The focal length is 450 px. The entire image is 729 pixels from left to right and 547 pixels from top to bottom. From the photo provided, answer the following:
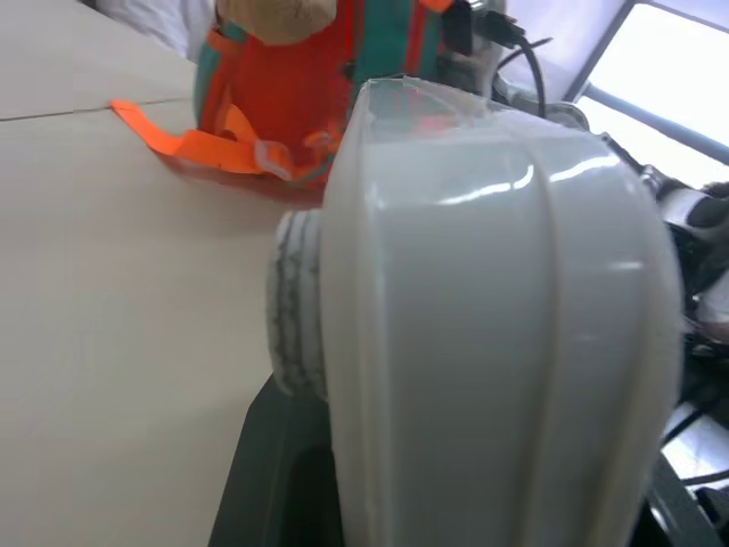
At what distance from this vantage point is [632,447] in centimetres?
5.6

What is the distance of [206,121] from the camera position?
326 millimetres

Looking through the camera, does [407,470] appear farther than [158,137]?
No

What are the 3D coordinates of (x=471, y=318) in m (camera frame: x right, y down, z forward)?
(0.012, 0.005, 0.052)

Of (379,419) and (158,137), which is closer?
(379,419)

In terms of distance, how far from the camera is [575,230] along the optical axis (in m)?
0.053

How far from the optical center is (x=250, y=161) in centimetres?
32.9

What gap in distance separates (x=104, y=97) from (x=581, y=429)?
0.408 meters

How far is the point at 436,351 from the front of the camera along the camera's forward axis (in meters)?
0.052

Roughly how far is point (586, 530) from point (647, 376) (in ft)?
0.076

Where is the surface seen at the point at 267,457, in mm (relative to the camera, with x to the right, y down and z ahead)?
(-13, 25, 61)

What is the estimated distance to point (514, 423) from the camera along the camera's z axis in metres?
0.054

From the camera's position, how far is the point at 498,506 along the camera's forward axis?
57 millimetres

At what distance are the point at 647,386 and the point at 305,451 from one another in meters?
0.044

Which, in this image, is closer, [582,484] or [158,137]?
[582,484]

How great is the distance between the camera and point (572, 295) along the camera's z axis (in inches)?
2.06

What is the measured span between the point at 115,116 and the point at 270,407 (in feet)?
1.139

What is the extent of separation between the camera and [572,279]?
0.172 feet

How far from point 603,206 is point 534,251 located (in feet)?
0.036

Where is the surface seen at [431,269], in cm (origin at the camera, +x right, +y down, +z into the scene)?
(0.8, -0.1, 5.2)
